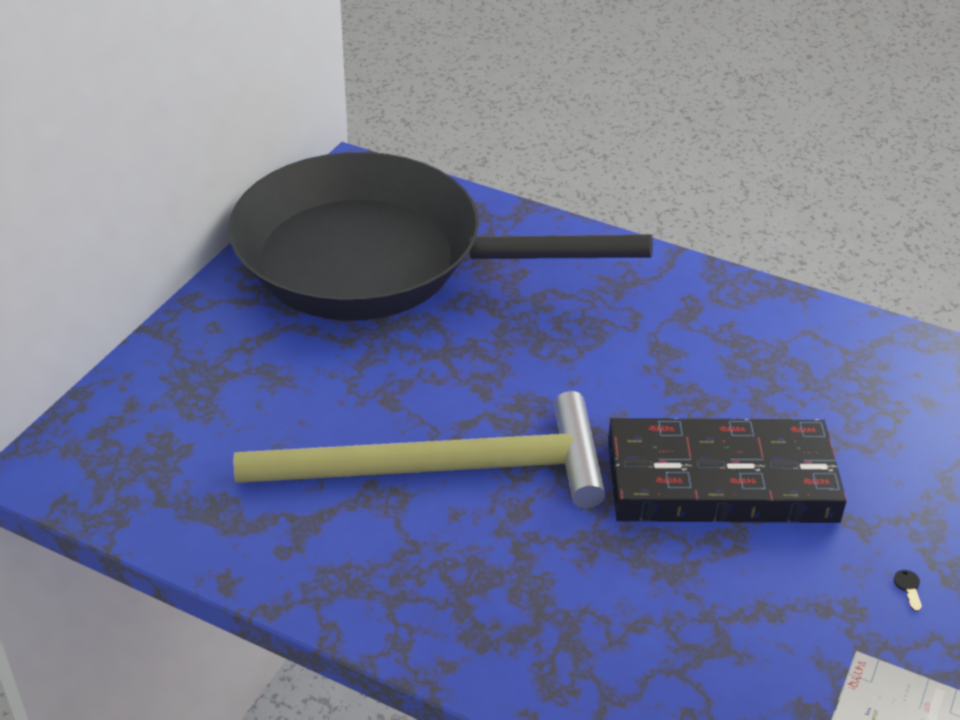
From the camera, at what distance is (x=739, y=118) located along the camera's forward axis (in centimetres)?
287.6

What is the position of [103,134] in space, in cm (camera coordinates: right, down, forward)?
(-31.1, -18.6, 115.0)

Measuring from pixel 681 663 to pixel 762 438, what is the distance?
0.224 meters

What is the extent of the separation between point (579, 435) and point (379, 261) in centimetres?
31.7

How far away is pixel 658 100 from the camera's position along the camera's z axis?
2924mm

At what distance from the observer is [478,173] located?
2710mm

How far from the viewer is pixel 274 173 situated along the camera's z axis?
1397 mm

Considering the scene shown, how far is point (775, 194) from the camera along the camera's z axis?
2673 mm

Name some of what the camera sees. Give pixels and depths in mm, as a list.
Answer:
- key (908, 586): 1067 mm
- hammer (446, 456): 1137 mm

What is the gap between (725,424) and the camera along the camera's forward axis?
1162mm

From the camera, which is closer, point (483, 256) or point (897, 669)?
point (897, 669)

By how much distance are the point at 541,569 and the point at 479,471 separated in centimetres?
11.4

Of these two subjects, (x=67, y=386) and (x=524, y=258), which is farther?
(x=524, y=258)

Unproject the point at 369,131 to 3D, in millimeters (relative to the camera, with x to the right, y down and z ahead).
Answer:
(-223, -462, 2815)

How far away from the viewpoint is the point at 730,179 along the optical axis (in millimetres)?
2709

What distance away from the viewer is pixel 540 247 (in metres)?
1.300

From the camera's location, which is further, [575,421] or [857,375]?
[857,375]

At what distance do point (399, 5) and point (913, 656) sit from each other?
2480 mm
